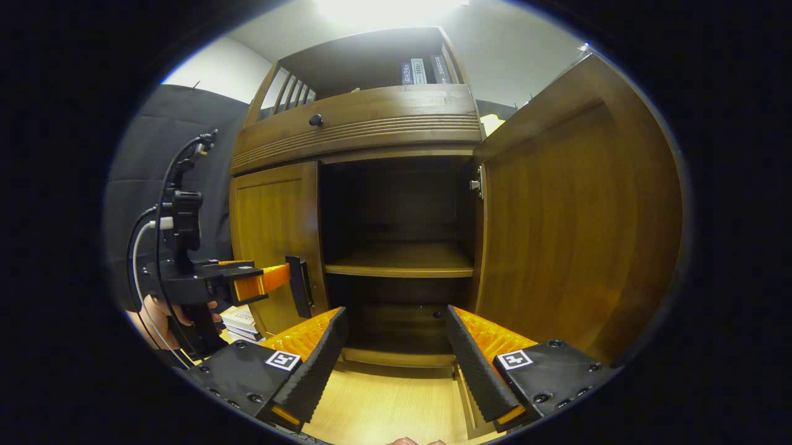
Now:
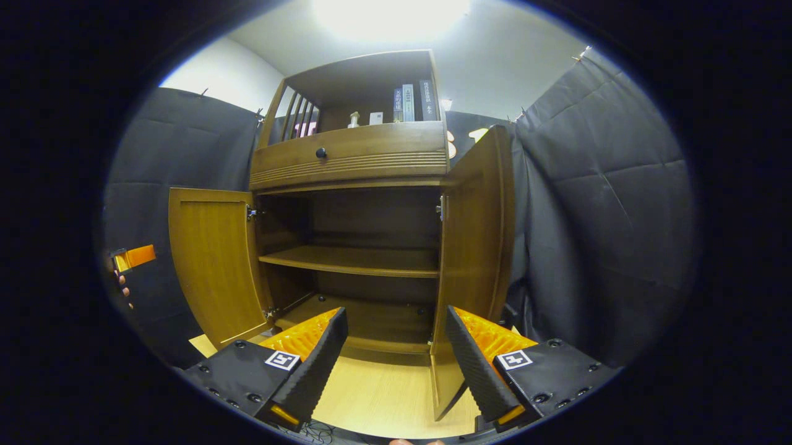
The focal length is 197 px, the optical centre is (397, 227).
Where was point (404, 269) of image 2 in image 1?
[428, 267]
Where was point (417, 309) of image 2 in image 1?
[434, 313]
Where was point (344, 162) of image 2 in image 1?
[345, 130]
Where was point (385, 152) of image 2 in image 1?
[399, 115]
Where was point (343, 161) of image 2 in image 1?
[344, 128]
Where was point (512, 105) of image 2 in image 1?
[518, 91]
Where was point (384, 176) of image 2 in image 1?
[400, 143]
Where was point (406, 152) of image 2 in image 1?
[426, 115]
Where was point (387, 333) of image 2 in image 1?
[402, 343]
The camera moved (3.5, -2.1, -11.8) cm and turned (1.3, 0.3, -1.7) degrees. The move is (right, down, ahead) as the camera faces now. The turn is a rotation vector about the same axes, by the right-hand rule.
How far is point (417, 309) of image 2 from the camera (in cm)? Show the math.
Same point in image 1: (434, 313)
Lens distortion: too large to triangulate
Depth by eye ~ 77.3 cm
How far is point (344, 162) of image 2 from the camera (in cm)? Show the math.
Same point in image 1: (345, 130)
Lens distortion: too large to triangulate
Depth by eye ~ 42.5 cm
